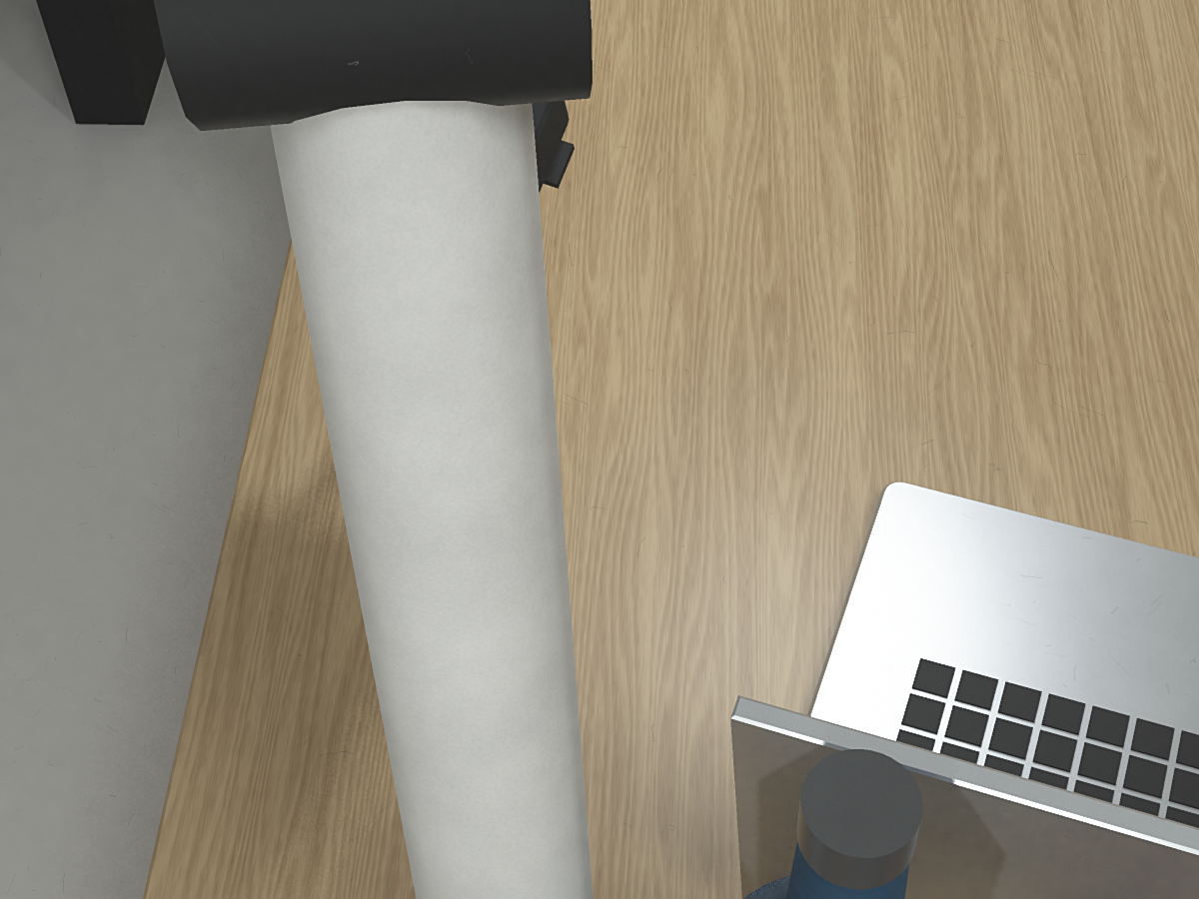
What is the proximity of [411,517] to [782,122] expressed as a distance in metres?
0.73

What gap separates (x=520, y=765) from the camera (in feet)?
1.43

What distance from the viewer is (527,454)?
379mm

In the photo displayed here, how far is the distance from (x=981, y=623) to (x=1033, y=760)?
71 millimetres

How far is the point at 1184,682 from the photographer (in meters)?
0.81

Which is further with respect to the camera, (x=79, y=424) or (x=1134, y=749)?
(x=79, y=424)

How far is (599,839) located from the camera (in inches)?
30.87

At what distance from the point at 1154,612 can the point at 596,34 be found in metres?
0.50

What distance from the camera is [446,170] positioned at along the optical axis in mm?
324

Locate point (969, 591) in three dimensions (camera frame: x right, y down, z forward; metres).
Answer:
(0.168, 0.065, 0.844)

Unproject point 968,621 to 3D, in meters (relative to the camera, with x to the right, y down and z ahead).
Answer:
(0.166, 0.077, 0.833)

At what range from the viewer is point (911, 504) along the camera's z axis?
87.5 centimetres

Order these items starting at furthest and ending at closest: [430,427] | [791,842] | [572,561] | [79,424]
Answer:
1. [79,424]
2. [572,561]
3. [791,842]
4. [430,427]

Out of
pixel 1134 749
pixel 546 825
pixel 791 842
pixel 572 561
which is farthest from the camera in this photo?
pixel 572 561

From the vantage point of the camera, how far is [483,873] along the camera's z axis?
1.516ft

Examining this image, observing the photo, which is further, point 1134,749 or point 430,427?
point 1134,749

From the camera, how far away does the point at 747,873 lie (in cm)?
70.8

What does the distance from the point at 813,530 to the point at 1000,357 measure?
0.489ft

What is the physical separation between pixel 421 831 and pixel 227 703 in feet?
1.29

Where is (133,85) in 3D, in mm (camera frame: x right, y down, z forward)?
(-603, -471, 2404)

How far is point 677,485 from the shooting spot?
0.90 metres

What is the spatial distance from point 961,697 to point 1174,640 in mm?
102

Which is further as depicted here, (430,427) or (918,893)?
(918,893)
